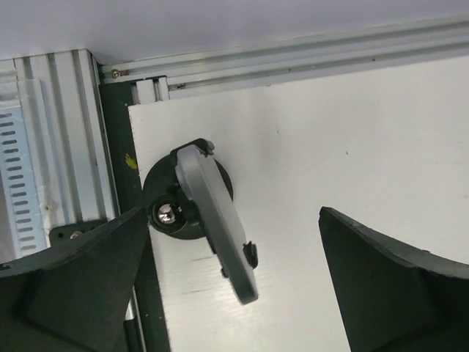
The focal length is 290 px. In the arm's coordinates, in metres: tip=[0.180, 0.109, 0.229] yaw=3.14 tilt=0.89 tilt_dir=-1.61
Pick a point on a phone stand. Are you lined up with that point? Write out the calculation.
Phone stand: at (163, 213)
Where the gripper would land, going straight down: (228, 194)
Offset right in the picture ≈ -0.045 m
Offset up in the picture ≈ -0.004 m
Picture right, in the arm's axes = (cos(yaw), sin(yaw)) = (cos(3.14), sin(3.14)) = (-1.000, 0.002)
Picture up, in the arm's axes = (-sin(yaw), cos(yaw)) = (-0.002, -1.000)
Move = offset right × picture right + offset up × picture up = -0.045 × (-1.000, 0.002) + (-0.004) × (-0.002, -1.000) = (0.045, 0.004) m
Goal = tip + move = (0.180, 0.109) + (0.045, 0.004) = (0.225, 0.113) m
Length of the move = √(0.045² + 0.004²) = 0.045 m
Lined up (within 0.02 m)? 0.045 ≥ 0.02, so no
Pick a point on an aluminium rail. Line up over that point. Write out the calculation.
Aluminium rail: at (293, 62)
Where the gripper would land, going straight down: (228, 194)
Offset right in the picture ≈ 0.092 m
Offset up in the picture ≈ 0.180 m
Picture right, in the arm's axes = (cos(yaw), sin(yaw)) = (cos(3.14), sin(3.14)) = (-1.000, 0.002)
Picture up, in the arm's axes = (-sin(yaw), cos(yaw)) = (-0.002, -1.000)
Move = offset right × picture right + offset up × picture up = 0.092 × (-1.000, 0.002) + 0.180 × (-0.002, -1.000) = (-0.092, -0.180) m
Goal = tip + move = (0.180, 0.109) + (-0.092, -0.180) = (0.088, -0.071) m
Length of the move = √((-0.092)² + (-0.180)²) = 0.202 m
Lined up already (within 0.02 m)? 0.202 ≥ 0.02, so no
